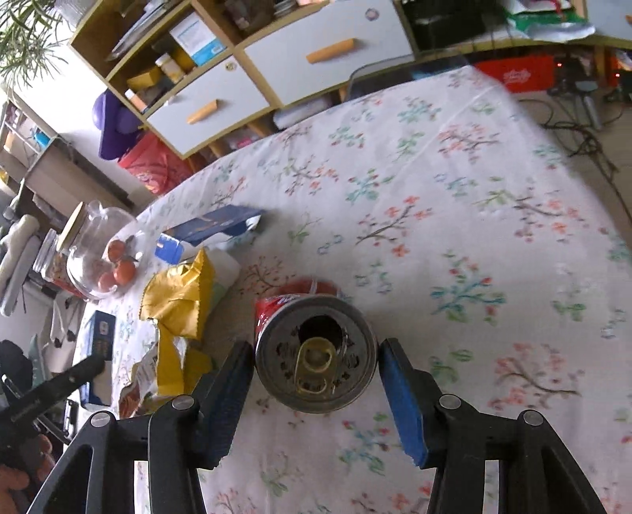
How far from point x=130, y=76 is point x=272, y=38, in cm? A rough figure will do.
approximately 49 cm
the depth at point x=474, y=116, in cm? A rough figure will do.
approximately 19 cm
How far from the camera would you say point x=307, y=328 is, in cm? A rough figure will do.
approximately 11 cm
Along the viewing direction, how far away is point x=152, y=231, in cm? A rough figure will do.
approximately 36 cm
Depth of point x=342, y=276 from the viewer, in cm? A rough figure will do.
approximately 19 cm
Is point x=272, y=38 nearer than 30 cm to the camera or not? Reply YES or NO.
NO
